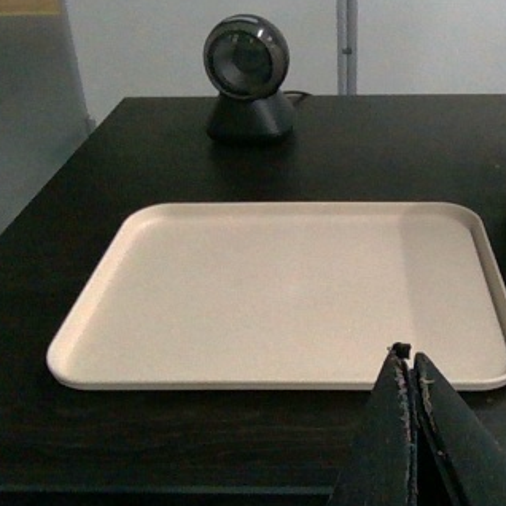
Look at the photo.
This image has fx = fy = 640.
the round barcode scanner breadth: 8.1 cm
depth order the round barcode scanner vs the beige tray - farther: The round barcode scanner
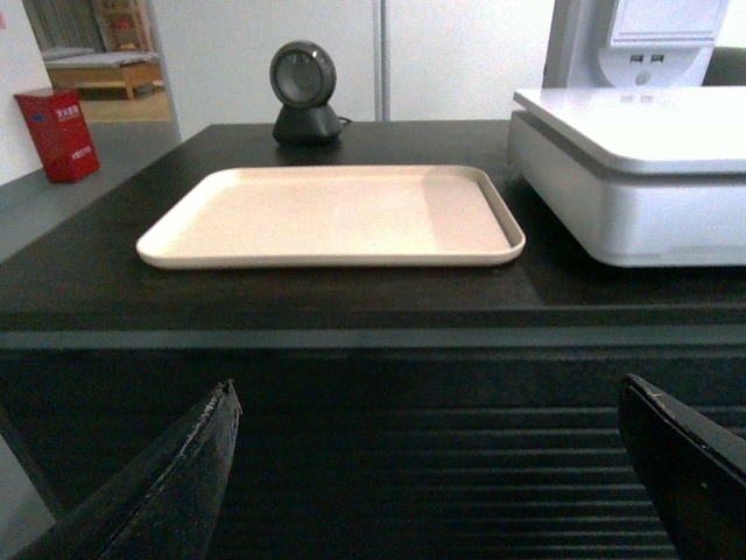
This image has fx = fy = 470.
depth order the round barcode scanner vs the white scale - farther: The round barcode scanner
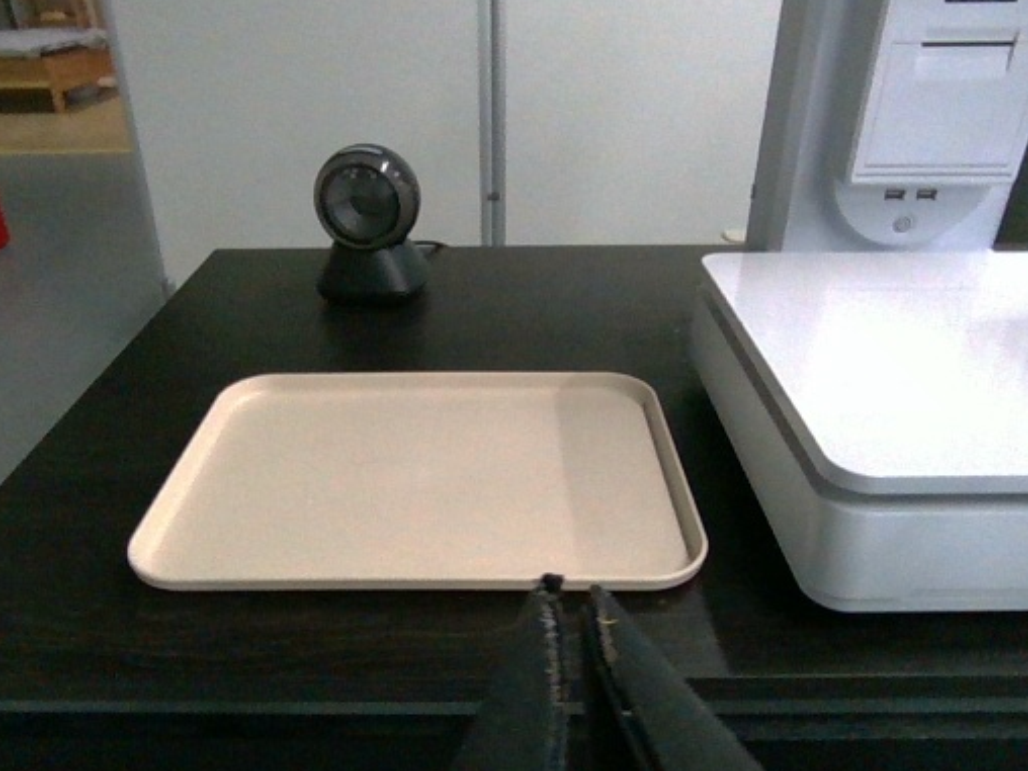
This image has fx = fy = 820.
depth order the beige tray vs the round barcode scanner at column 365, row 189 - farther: The round barcode scanner
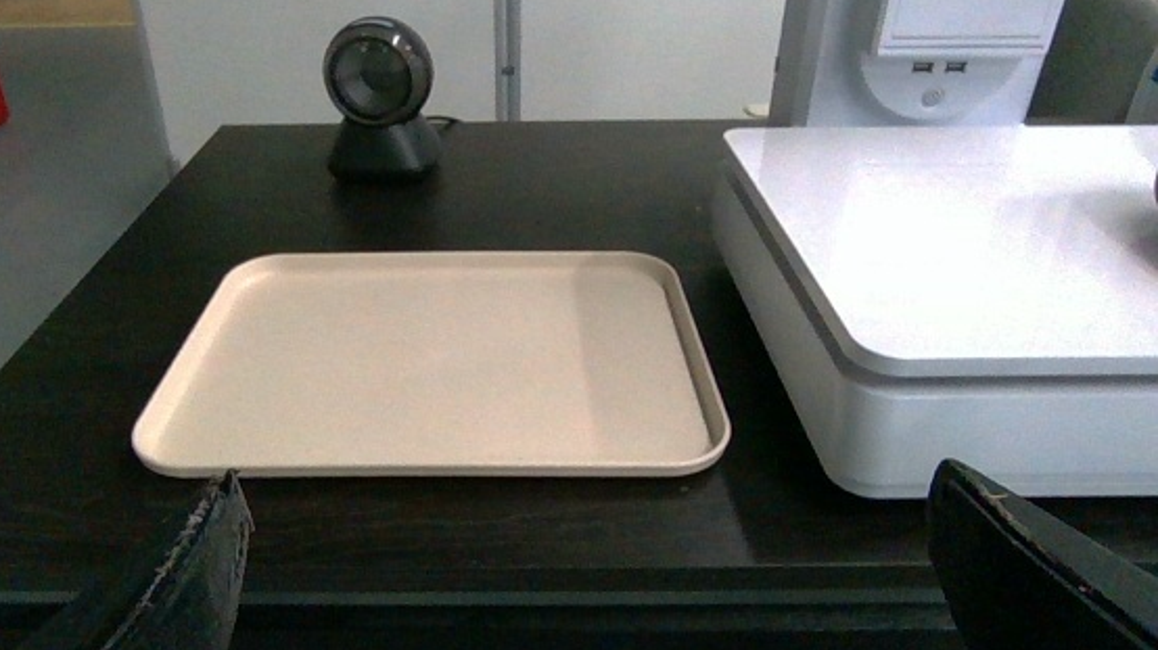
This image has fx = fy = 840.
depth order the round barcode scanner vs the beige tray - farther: The round barcode scanner
